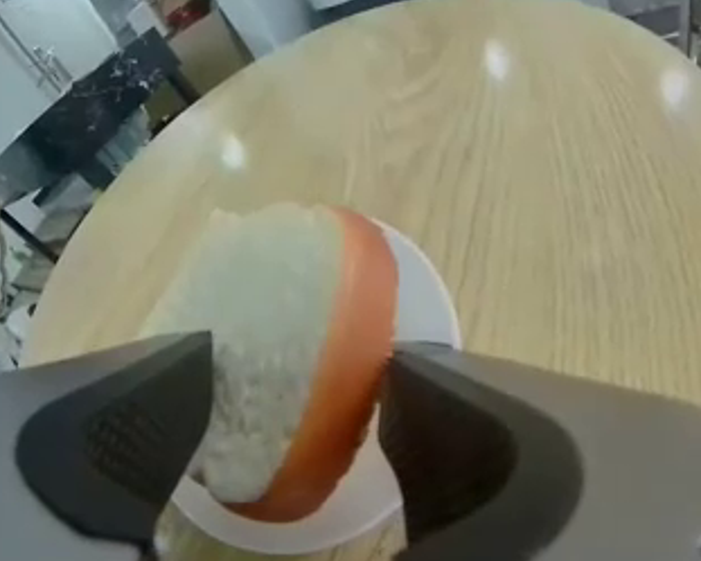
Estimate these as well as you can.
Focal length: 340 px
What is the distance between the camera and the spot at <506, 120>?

0.166 meters

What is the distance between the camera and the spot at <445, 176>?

0.169 meters

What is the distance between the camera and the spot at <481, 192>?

0.155 meters

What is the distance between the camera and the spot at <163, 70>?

0.730 meters

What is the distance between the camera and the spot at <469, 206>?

0.155 meters

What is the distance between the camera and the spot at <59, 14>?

1.896 meters

